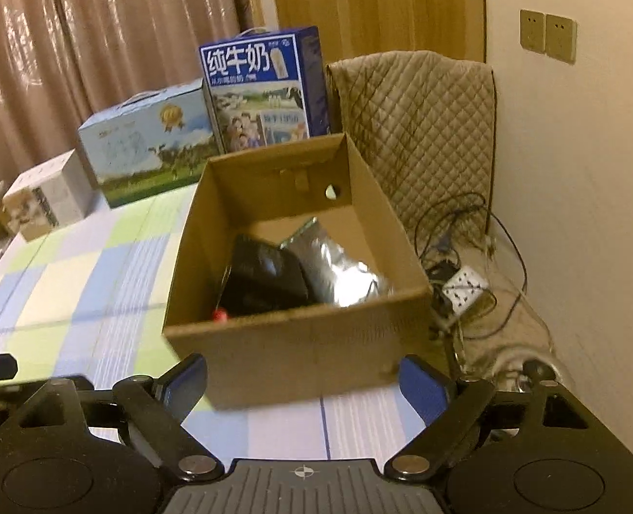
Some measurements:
Prompt: Quick check: how far is point (402,124) from point (411,150) in centimetres? Roughly is fine.
Response: 7 cm

Prompt: depth from camera for point (402,124)
I need it in centimetres. Roughly is fine.
Response: 79 cm

Prompt: Estimate how far from the lens point (482,418) is. I need it in centimetres. Roughly is fine.
Response: 8 cm

